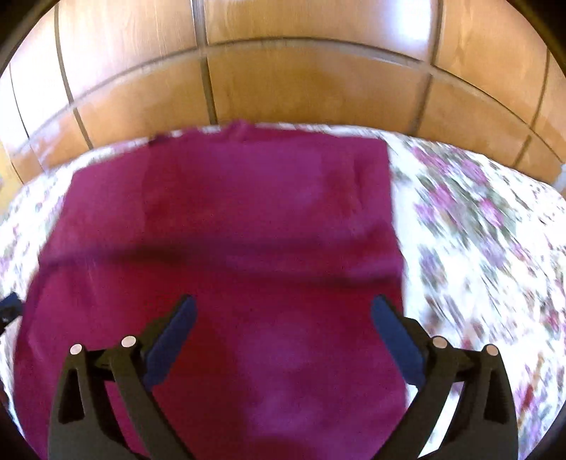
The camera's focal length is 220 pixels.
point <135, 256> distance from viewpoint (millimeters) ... 142
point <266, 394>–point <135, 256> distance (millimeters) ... 137
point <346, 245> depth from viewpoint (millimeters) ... 144
